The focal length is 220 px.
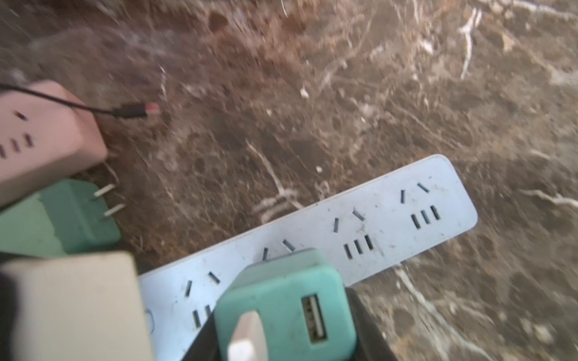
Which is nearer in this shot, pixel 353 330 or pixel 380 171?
pixel 353 330

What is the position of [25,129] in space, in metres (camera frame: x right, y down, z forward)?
(-0.143, -0.026, 0.119)

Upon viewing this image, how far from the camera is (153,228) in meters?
0.149

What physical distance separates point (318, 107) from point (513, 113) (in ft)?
0.564

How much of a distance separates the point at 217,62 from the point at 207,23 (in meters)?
0.031

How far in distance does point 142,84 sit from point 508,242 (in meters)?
0.299

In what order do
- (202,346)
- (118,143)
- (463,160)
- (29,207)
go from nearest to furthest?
1. (202,346)
2. (29,207)
3. (118,143)
4. (463,160)

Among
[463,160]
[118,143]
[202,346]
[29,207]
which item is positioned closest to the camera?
[202,346]

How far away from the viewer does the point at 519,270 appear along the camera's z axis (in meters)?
0.176

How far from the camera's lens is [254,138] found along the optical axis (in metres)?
0.165

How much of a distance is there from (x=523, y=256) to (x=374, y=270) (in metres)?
0.146

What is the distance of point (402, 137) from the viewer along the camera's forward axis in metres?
0.178

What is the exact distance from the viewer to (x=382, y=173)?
0.565 ft

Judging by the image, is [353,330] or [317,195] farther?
[317,195]

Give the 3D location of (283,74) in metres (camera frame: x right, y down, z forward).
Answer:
(-0.005, -0.078, 0.174)

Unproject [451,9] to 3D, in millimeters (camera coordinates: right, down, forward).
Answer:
(147, -144, 200)

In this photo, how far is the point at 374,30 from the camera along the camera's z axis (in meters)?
0.188

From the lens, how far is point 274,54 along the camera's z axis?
0.175 meters

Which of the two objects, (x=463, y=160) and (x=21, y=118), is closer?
(x=21, y=118)

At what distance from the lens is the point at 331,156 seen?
0.170m

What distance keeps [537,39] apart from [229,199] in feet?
1.010

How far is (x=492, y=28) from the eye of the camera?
20.3 centimetres

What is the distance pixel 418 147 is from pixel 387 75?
61mm
